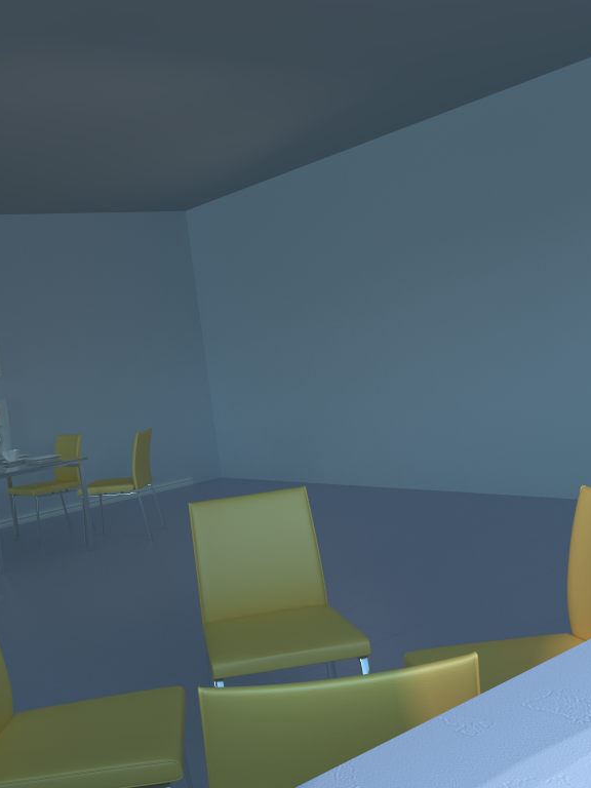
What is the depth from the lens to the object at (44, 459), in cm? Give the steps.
Edges: (24, 460), (59, 456)
Physical size across the view ≈ 23.1 cm
Apparent size = √((59 - 24)² + (460 - 456)²) = 35 px
Focal length ≈ 910 px
Depth = focal length × physical size / apparent size = 910 × 23.1 / 35 = 600.6 cm
